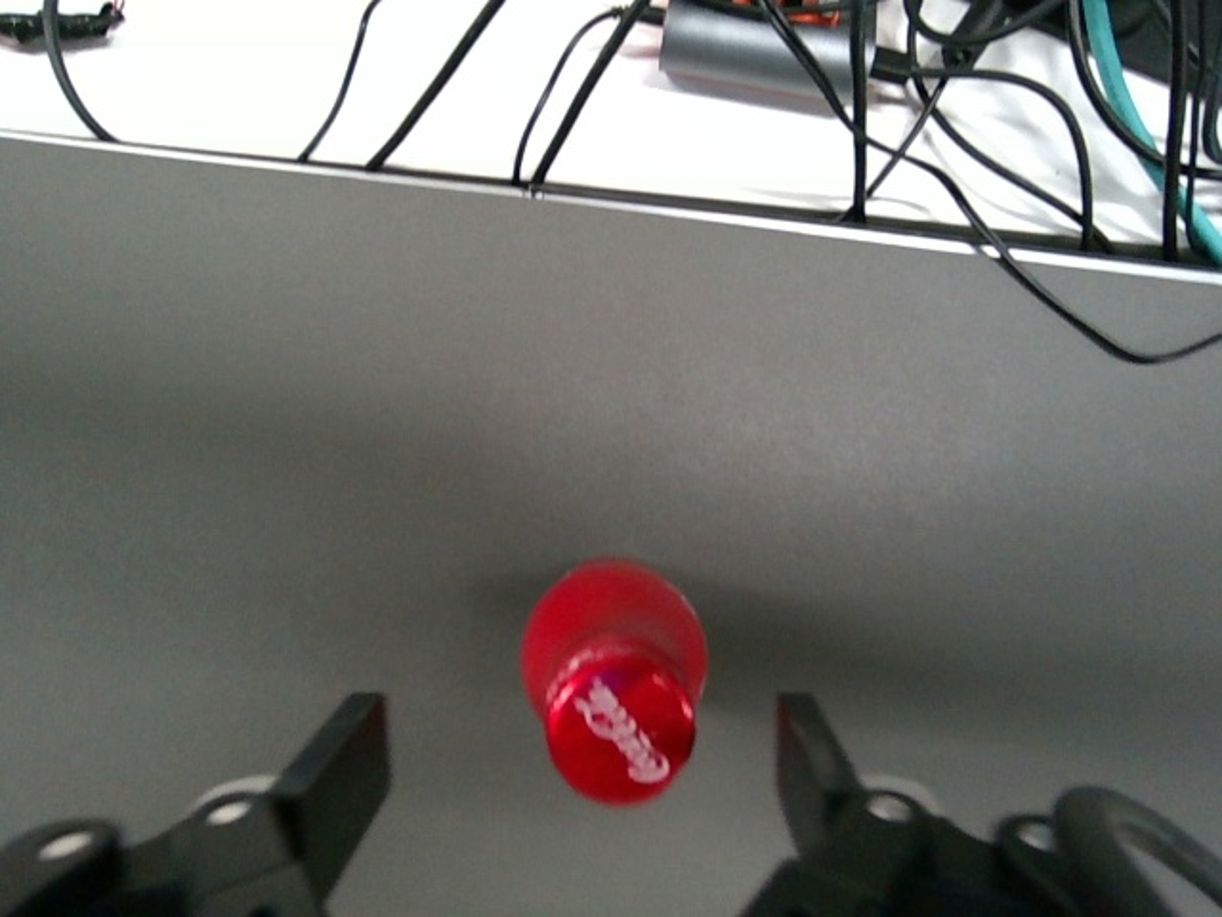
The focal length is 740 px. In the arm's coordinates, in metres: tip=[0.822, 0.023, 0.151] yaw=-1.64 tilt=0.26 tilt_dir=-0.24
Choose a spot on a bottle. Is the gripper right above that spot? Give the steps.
Bottle: at (613, 648)
Spot straight below the gripper: (575, 695)
Offset right in the image: about 0.009 m
Offset up in the image: about 0.010 m
Image right, in the arm's axes = (cos(yaw), sin(yaw)) = (cos(-1.64), sin(-1.64)) = (-0.069, -0.998)
Image up, in the arm's axes = (-sin(yaw), cos(yaw)) = (0.998, -0.069)
Move = offset right * image right + offset up * image up = 0.009 * (-0.069, -0.998) + 0.010 * (0.998, -0.069) = (0.009, -0.010) m
New position = tip + move = (0.822, 0.023) + (0.009, -0.010) = (0.831, 0.013) m
Distance to move = sqrt(0.009^2 + (-0.010)^2) = 0.013 m
Lined up (within 0.02 m)? 0.013 < 0.02, so yes
